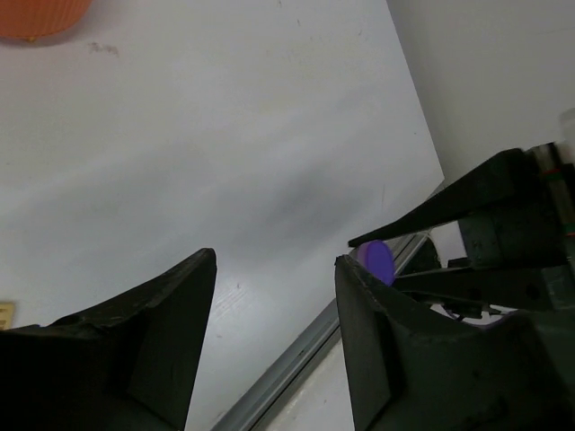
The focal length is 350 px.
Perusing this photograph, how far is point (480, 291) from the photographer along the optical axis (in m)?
0.180

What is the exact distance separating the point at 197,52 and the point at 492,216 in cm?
34.7

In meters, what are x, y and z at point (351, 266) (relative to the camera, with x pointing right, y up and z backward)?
(0.022, -0.016, -0.121)

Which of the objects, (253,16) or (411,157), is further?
(411,157)

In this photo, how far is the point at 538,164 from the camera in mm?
160

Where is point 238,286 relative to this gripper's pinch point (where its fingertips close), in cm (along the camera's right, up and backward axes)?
(-5.0, -6.1, -25.5)

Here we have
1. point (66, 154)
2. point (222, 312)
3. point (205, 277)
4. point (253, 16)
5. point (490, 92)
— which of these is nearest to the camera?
point (205, 277)

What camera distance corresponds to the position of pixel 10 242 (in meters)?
0.274

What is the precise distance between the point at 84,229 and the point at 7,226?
0.054 m

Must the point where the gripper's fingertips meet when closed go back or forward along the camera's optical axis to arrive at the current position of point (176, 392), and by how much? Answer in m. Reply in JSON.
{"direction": "back", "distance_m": 0.050}

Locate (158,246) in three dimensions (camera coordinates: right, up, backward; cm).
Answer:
(-12.8, -2.7, -34.9)

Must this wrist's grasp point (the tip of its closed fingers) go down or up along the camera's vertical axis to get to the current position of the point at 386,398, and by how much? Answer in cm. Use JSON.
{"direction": "down", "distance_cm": 1.8}

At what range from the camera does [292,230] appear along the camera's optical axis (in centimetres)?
46.4

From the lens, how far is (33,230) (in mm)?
284

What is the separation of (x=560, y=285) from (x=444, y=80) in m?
0.677

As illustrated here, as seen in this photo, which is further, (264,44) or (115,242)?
(264,44)

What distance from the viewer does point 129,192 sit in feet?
1.099

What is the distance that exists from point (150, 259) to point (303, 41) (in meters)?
0.371

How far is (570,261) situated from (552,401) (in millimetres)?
152

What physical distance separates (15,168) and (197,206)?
15.9 centimetres

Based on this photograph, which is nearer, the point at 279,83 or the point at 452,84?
the point at 279,83

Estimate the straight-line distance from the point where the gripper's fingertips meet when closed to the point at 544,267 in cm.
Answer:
11.7

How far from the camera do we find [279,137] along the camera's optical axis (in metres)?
0.462

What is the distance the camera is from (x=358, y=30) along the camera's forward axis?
0.596 meters

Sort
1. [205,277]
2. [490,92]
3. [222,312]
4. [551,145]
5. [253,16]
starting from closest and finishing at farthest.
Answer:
1. [205,277]
2. [551,145]
3. [222,312]
4. [253,16]
5. [490,92]

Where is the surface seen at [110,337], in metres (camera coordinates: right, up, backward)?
(-0.032, -0.021, -0.063)

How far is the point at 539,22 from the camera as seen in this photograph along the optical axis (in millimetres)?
575
